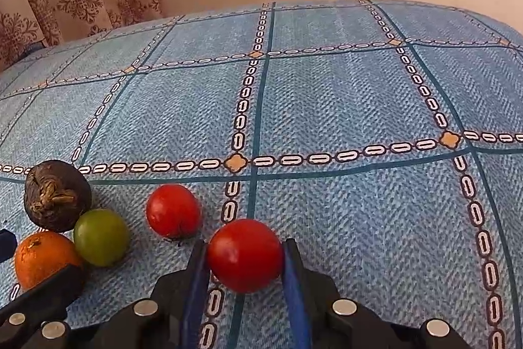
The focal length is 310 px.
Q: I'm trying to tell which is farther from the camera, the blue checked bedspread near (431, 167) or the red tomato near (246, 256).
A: the blue checked bedspread
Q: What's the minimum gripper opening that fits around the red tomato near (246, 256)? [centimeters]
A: about 2.7 cm
